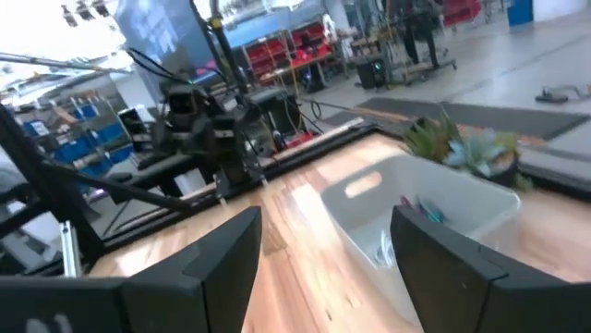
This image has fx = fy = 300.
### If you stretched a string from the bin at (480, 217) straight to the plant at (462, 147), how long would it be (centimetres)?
around 8.9 centimetres

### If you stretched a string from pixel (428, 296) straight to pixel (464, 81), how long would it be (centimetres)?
around 442.7 centimetres

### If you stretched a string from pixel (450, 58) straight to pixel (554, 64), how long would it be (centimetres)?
around 186.9 centimetres

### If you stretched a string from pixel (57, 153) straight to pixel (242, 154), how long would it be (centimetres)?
around 529.2 centimetres

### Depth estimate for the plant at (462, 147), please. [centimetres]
around 35.5 centimetres

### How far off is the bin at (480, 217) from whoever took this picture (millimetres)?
around 310 millimetres

